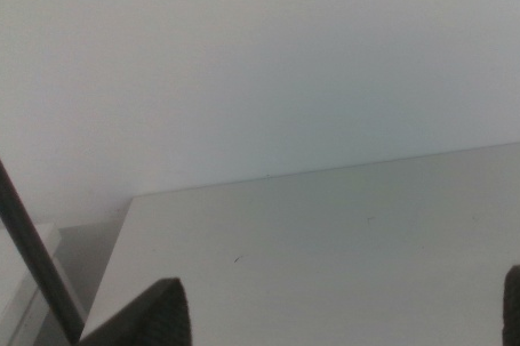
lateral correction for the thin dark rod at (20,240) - left
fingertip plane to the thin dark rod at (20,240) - 0.285 metres
